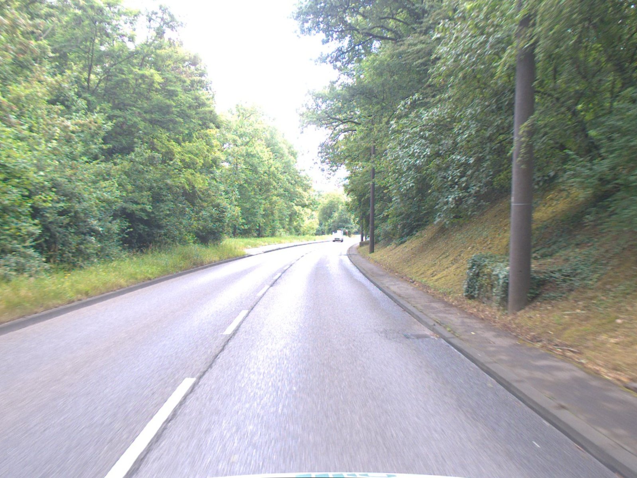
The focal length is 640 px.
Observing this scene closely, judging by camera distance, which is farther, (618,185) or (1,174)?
(1,174)

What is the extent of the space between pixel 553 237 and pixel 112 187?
13.1m

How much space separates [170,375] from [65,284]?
7.33m

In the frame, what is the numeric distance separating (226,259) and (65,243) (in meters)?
17.4

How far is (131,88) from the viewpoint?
26.4m

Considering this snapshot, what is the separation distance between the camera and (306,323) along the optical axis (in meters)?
11.4

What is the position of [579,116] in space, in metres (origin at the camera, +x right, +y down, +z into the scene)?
(4.67, -2.08, 11.54)

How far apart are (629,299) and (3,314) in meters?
9.36

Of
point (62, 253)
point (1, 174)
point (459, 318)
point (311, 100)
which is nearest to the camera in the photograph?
point (459, 318)

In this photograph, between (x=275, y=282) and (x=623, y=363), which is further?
(x=275, y=282)

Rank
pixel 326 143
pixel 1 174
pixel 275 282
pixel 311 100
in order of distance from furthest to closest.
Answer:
pixel 326 143
pixel 311 100
pixel 275 282
pixel 1 174

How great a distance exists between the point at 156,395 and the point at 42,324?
18.0ft

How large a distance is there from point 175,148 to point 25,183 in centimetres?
1692

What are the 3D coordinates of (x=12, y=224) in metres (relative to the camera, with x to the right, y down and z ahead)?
(-6.34, -0.29, 13.23)

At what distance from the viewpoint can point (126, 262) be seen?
20841 mm

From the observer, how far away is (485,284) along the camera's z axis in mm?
12881

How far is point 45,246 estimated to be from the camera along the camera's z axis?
16642mm

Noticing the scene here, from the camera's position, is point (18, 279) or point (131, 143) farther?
point (131, 143)

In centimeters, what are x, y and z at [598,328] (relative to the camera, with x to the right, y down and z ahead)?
(368, 112, 849)

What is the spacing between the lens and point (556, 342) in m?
8.62

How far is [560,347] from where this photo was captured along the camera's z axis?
822cm

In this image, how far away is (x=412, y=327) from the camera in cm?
1101

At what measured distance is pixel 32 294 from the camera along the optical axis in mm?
11465
